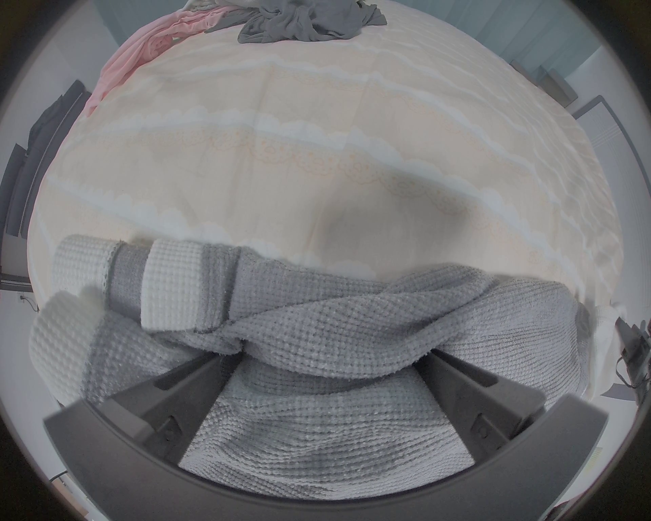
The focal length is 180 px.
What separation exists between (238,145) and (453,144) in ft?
0.50

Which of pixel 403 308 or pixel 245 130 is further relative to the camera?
pixel 245 130

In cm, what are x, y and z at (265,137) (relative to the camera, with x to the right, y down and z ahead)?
(-3.5, -7.4, 9.0)

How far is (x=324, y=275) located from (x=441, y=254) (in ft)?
0.23

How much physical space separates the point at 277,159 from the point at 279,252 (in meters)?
0.05

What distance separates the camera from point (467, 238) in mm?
93

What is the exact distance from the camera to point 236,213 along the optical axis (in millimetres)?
85

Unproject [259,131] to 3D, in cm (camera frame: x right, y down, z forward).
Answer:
(-4.0, -7.9, 9.0)

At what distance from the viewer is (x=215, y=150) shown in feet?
0.29

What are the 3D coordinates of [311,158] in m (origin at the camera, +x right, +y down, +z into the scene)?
(-0.007, -0.057, 0.090)

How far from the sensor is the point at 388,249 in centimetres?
8.8

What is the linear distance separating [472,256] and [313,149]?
0.387 feet

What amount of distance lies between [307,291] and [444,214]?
0.305 feet

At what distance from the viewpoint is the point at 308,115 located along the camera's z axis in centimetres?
9.3

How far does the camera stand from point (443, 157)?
3.84 inches

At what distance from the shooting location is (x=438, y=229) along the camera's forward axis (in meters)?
0.09

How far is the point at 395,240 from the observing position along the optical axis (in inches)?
3.51

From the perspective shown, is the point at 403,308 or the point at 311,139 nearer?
the point at 403,308

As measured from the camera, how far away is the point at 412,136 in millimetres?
97

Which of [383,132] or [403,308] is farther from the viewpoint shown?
[383,132]

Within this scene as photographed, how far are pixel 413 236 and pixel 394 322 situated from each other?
49 millimetres
